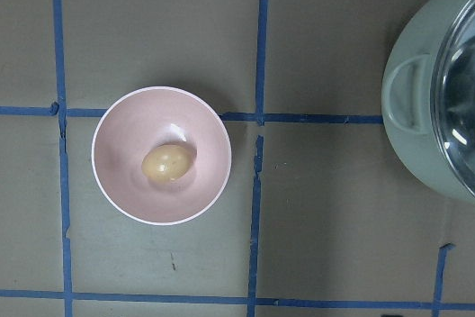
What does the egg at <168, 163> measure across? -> Approx. 5.6 cm
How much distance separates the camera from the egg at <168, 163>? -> Approx. 47.0 cm
